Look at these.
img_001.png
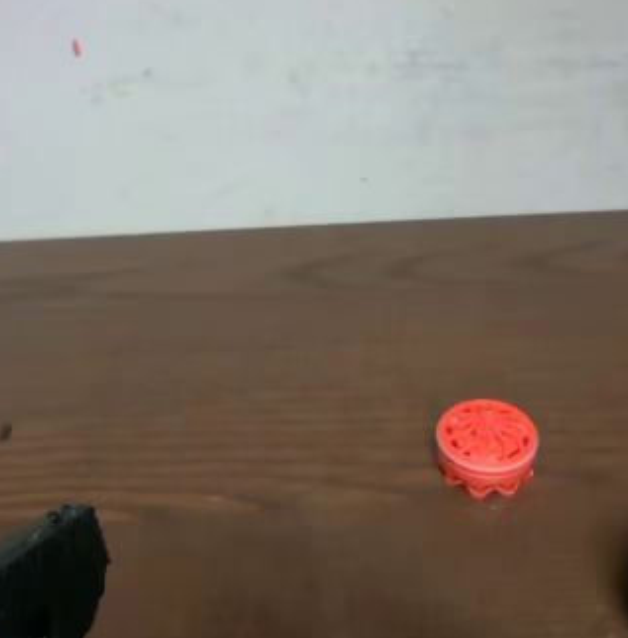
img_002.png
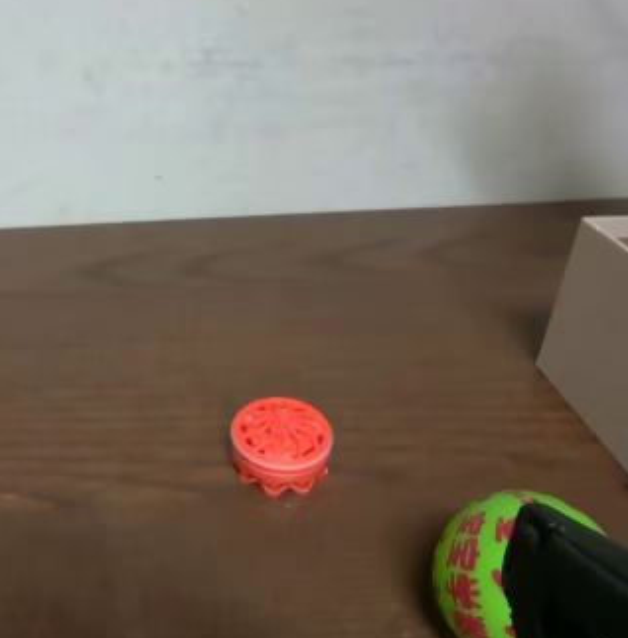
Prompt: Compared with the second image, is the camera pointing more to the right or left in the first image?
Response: Left.

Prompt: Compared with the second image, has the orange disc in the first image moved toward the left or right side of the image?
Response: Right.

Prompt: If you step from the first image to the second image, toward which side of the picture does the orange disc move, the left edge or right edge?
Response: Left edge.

